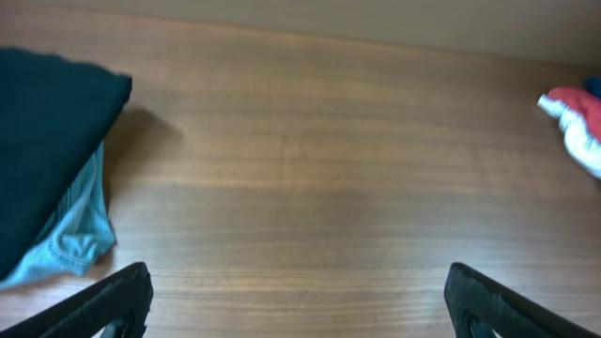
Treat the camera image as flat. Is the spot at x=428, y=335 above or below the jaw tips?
Below

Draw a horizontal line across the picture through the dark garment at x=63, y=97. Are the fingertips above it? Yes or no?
No

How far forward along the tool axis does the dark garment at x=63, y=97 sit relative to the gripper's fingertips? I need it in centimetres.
30.1

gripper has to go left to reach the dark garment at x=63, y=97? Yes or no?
Yes

